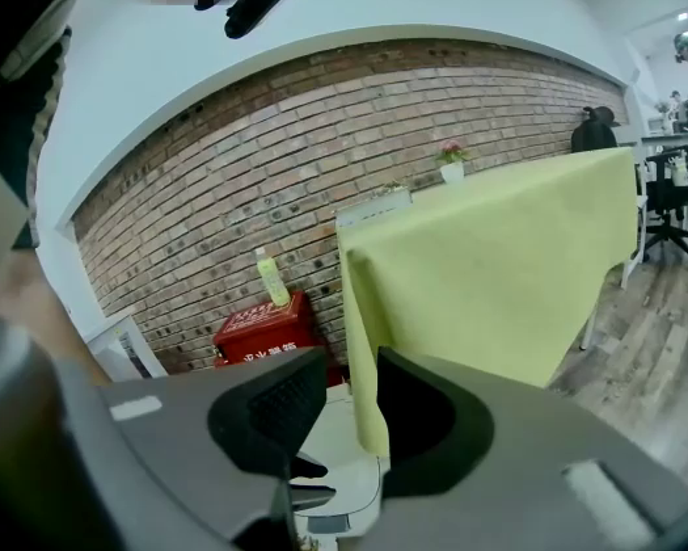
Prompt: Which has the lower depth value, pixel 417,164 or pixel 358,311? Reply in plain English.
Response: Between pixel 417,164 and pixel 358,311, the lens is nearest to pixel 358,311.

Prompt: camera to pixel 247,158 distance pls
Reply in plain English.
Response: The camera's distance to pixel 247,158 comes out to 65.7 centimeters.

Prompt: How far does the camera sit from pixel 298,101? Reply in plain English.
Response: The z-distance from the camera to pixel 298,101 is 59.7 centimeters.

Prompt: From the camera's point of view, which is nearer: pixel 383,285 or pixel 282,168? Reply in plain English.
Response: Between pixel 383,285 and pixel 282,168, the one closer to the camera is pixel 383,285.

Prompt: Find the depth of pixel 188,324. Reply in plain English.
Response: Pixel 188,324 has a depth from the camera of 85.9 centimeters.

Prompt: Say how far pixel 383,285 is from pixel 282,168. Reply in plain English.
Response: Going straight from pixel 383,285 to pixel 282,168 covers 70.5 centimeters.

